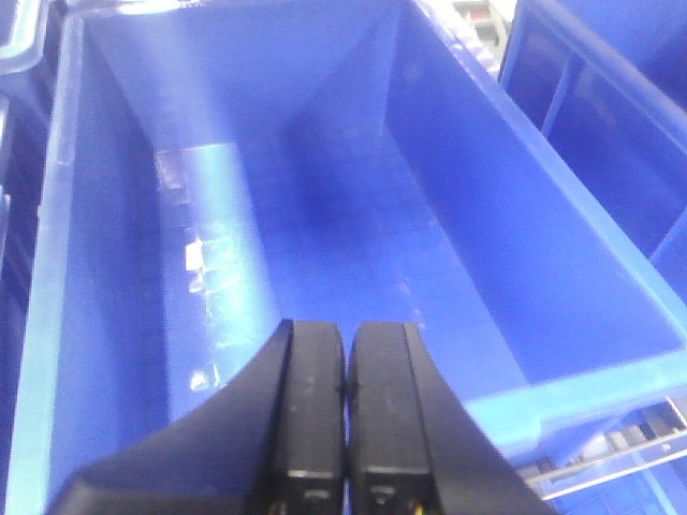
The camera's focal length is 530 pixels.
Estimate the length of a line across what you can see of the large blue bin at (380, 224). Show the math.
Real size ≈ 34.9 cm
Endpoints: (36, 263), (596, 201)
Size in pixels = √((596 − 36)² + (263 − 201)²) = 563 px
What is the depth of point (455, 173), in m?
0.507
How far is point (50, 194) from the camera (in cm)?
34.3
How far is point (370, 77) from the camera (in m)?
0.622
